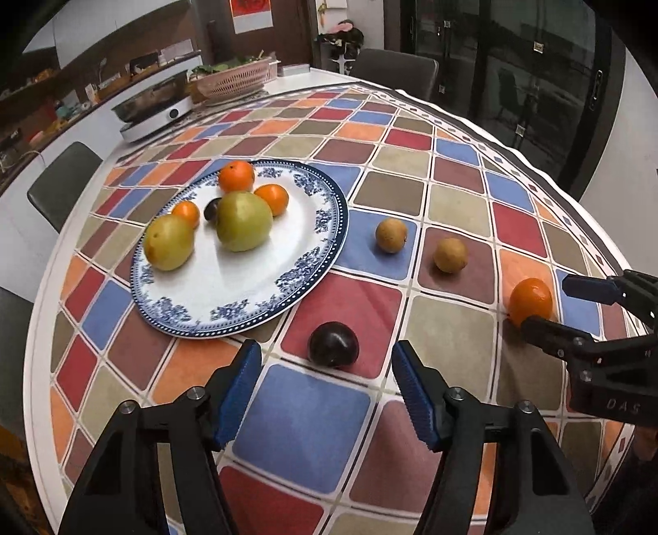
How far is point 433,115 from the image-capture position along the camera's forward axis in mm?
397

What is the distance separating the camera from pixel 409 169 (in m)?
0.271

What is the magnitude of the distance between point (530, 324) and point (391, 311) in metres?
0.097

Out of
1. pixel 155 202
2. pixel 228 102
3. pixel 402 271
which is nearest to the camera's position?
pixel 402 271

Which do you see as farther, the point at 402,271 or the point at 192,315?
the point at 402,271

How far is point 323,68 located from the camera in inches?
64.12

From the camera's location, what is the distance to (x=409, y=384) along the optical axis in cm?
8.9

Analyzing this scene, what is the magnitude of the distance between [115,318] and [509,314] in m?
0.342

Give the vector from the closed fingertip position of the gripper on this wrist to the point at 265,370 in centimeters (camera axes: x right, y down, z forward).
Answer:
(-3.9, 2.4, 2.2)

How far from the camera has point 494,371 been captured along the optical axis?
0.137 metres

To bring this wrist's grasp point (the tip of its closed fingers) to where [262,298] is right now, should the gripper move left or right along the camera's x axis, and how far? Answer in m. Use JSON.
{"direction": "left", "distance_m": 0.044}

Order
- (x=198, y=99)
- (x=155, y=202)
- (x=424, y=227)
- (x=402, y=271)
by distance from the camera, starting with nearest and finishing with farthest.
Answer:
(x=402, y=271) → (x=424, y=227) → (x=155, y=202) → (x=198, y=99)

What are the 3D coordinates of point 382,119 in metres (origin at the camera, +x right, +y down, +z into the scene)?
(0.099, -0.285, 0.375)

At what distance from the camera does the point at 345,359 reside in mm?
139

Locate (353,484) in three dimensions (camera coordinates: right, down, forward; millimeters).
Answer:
(15, 116, 109)

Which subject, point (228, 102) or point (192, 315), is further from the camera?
point (228, 102)

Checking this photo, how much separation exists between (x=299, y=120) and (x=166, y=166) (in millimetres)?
249

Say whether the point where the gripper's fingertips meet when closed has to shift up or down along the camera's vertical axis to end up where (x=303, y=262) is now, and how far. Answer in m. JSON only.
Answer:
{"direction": "up", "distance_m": 0.048}

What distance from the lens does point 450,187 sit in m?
0.249

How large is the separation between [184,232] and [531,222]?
35.9 cm

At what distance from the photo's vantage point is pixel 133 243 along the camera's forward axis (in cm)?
23.9

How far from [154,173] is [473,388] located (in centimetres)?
51.6

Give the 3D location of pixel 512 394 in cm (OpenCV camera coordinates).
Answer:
(12.7, 7.9, 12.5)

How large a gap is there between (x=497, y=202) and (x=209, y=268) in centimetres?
31.2

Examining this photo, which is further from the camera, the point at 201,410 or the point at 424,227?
the point at 424,227

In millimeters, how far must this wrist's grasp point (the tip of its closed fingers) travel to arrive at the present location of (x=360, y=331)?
41

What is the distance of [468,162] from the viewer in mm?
287
